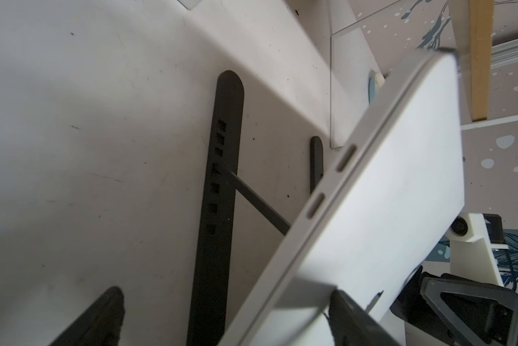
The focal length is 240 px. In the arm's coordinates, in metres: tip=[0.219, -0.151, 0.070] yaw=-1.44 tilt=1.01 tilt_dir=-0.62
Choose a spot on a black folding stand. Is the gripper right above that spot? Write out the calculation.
Black folding stand: pixel (216, 183)
Going straight down, the gripper lands at: (229, 299)
Offset right in the picture: about 0.045 m (measured in the arm's xy plane; from this camera angle, the point appears left of the landing spot)
Offset up in the picture: about 0.053 m
Picture right, in the arm's axes = (cos(yaw), sin(yaw)) = (cos(-1.44), sin(-1.44)) = (0.130, -0.991)
Picture up, in the arm's axes = (-sin(yaw), cos(yaw)) = (0.991, 0.130)
Move = offset right * picture right + offset up * picture up = 0.045 * (0.130, -0.991) + 0.053 * (0.991, 0.130) = (0.058, -0.038) m
Goal = tip + move = (0.219, -0.151) + (0.058, -0.038) = (0.277, -0.189) m
Length of the move = sqrt(0.058^2 + (-0.038)^2) = 0.069 m
Lined up (within 0.02 m)? 0.069 >= 0.02, so no
